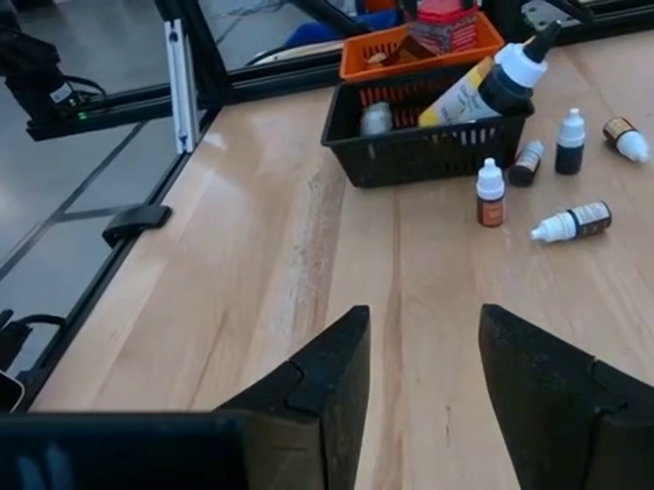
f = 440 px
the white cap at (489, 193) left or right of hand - right
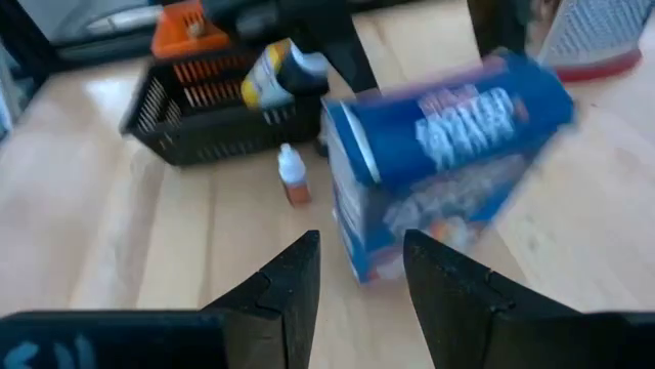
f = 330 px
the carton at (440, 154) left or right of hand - right
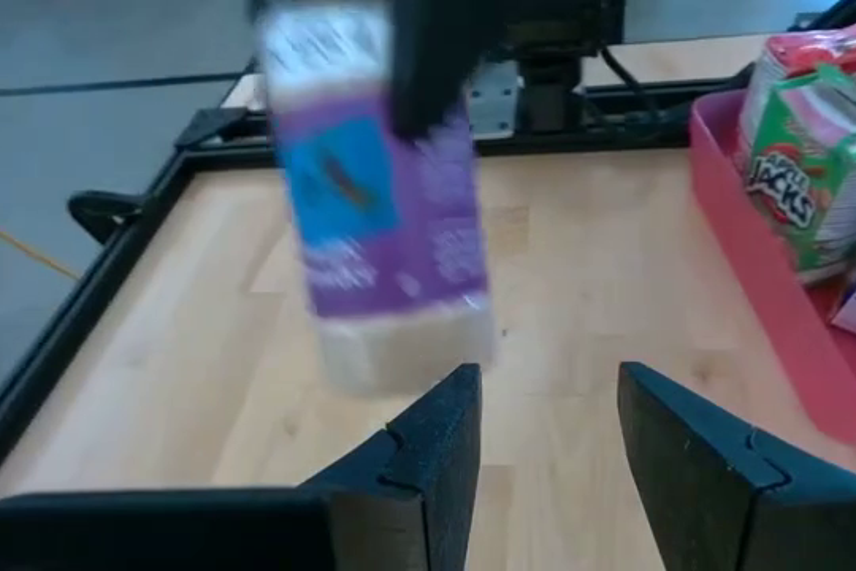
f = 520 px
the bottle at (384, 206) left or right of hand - left
